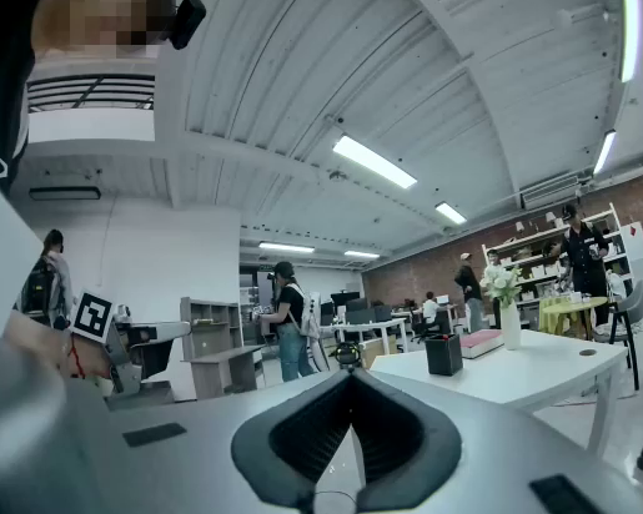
- I need to know which is nearer the camera, pixel column 351, row 216 or the pen holder at column 445, row 354.
- The pen holder at column 445, row 354
- Can you tell how far pixel column 264, row 283 is from the camera? Round it.
- About 5.3 meters
- Which is closer to where the photo was taken from, pixel column 432, row 252 or pixel column 351, row 172?
- Pixel column 351, row 172
